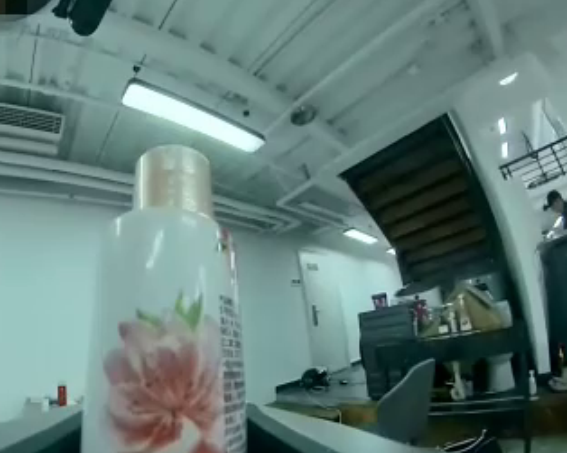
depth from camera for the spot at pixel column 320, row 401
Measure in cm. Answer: 267.7
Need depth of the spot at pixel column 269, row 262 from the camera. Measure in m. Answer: 3.973
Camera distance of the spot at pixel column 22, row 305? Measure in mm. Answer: 1437
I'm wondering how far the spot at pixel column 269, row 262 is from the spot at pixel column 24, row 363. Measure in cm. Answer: 326.5
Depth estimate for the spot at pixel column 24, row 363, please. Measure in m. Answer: 1.270
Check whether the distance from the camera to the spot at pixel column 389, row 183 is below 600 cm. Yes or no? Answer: Yes
